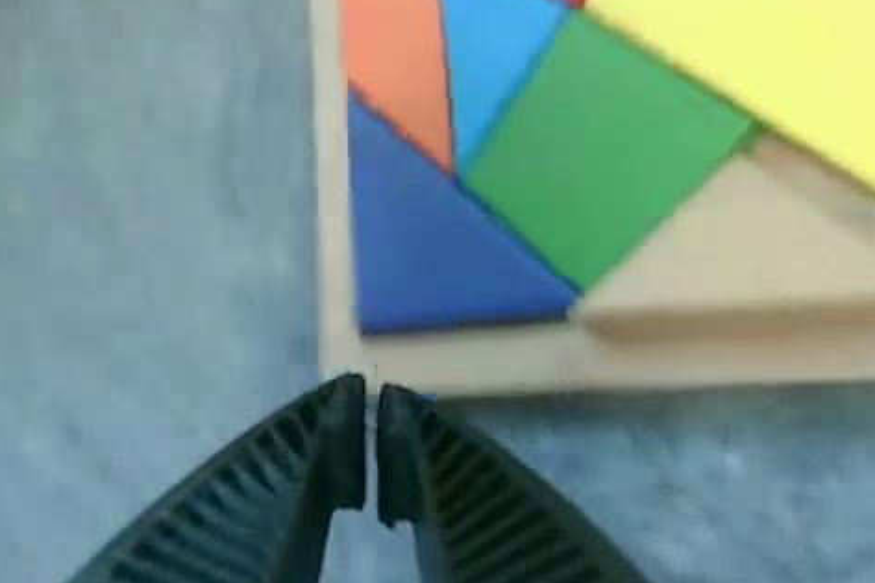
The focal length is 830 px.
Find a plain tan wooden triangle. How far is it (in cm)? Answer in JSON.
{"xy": [746, 247], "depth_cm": 11.6}
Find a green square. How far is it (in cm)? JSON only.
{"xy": [611, 136], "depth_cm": 12.8}
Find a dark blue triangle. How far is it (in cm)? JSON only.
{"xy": [437, 263], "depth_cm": 14.7}
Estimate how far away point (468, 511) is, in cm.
9.9
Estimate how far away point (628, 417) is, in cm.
13.3
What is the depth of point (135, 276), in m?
0.215
